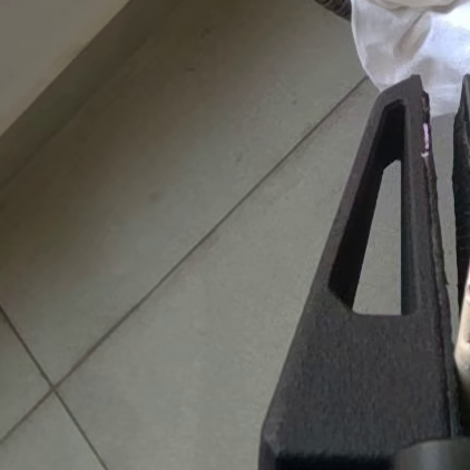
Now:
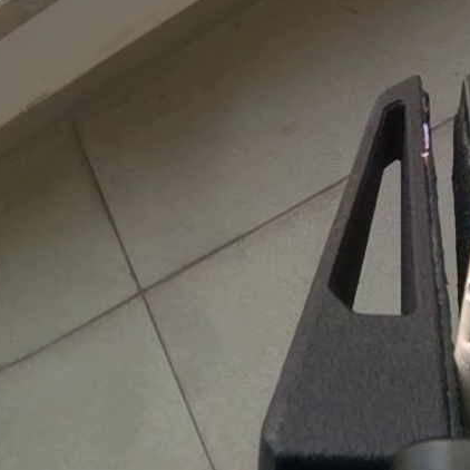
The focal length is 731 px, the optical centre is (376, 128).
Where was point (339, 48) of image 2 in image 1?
[185, 107]
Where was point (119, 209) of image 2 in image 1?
[17, 314]
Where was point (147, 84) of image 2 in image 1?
[19, 186]
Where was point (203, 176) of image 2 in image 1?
[88, 259]
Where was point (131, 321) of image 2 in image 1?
[50, 419]
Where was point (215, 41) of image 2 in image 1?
[73, 130]
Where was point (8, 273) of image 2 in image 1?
out of view
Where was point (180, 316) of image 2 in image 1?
[95, 401]
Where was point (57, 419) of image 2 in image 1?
out of view
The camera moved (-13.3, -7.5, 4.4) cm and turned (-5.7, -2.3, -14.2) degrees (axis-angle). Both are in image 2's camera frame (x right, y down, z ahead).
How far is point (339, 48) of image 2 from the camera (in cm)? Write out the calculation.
Same point in image 1: (185, 107)
Lens distortion: small
With the camera's turn undone = (185, 107) rotated by (5.7, 2.3, 14.2) degrees = (234, -8)
Shift in x = 234 − 339 = -105 px
Pixels from centre = 234 − 376 = -142 px
Depth = (focal length × move right − pixels from centre × move ahead) ÷ shift = (731 × (-13.3) − (-142) × 4.4) ÷ (-105) = (-9722.3 − (-624.8)) ÷ (-105) = -9097.5 ÷ (-105) = 86.6 cm
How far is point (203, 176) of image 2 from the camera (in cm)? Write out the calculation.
Same point in image 1: (88, 259)
Lens distortion: small
With the camera's turn undone = (88, 259) rotated by (5.7, 2.3, 14.2) degrees = (109, 115)
Shift in x = 109 − 203 = -94 px
Pixels from centre = 109 − 376 = -267 px
Depth = (focal length × move right − pixels from centre × move ahead) ÷ shift = (731 × (-13.3) − (-267) × 4.4) ÷ (-94) = (-9722.3 − (-1174.8)) ÷ (-94) = -8547.5 ÷ (-94) = 90.9 cm
